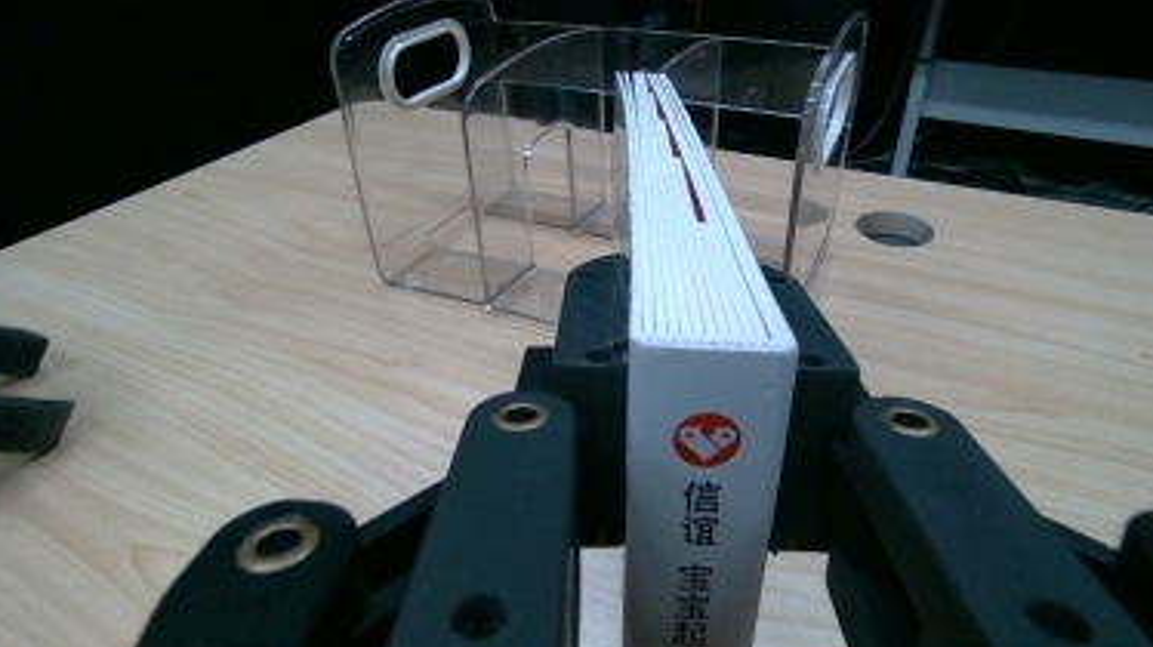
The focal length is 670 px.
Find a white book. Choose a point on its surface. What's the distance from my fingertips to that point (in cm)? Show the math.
Where the fingertips would meet: at (674, 331), depth ~ 11.2 cm
White book: at (710, 340), depth ~ 7.1 cm
Forward = object depth - fingertip depth = 7.1 - 11.2 = -4.1 cm
Right of the fingertips ~ 0.1 cm
Down from the fingertips ~ -0.1 cm
Distance = sqrt(forward**2 + right**2 + down**2) = sqrt((-4.1)**2 + 0.1**2 + (-0.1)**2) = 4.1 cm
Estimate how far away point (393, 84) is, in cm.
36.9
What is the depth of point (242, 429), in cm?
30.9
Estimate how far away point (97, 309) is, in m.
0.396
